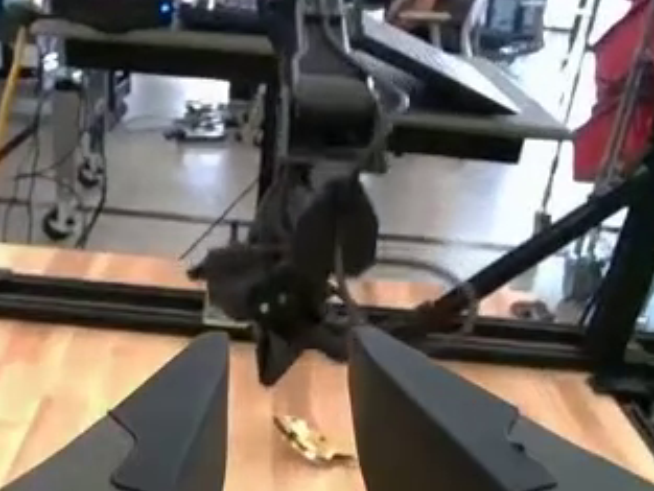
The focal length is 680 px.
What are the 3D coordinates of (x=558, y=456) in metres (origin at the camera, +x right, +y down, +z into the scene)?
(0.022, 0.020, 0.069)

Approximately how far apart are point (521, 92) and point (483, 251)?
189.6cm

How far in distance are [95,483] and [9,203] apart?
2.84m

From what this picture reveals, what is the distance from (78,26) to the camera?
92.8 centimetres

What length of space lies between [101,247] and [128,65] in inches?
68.33

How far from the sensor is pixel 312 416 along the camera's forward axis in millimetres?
656

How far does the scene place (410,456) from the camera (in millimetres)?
82

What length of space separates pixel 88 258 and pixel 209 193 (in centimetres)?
238.3

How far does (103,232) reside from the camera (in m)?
2.67

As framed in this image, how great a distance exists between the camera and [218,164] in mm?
3601

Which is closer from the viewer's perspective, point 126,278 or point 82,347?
point 82,347

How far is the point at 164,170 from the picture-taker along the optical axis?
3393 mm

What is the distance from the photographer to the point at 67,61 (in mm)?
947

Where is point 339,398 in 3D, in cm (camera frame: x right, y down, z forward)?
(1.0, 15.4, 69.0)

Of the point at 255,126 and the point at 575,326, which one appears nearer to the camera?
the point at 575,326

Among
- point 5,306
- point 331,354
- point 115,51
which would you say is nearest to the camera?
point 331,354

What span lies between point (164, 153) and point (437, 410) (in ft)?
12.14

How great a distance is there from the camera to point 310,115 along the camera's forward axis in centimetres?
52.1

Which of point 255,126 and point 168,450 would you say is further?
point 255,126

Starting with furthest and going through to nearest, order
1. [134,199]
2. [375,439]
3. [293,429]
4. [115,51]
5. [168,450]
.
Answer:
[134,199]
[115,51]
[293,429]
[375,439]
[168,450]

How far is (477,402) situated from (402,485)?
0.047ft

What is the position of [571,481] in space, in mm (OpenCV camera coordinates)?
(21, 21, 64)

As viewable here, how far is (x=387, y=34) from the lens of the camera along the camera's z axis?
3.446 feet
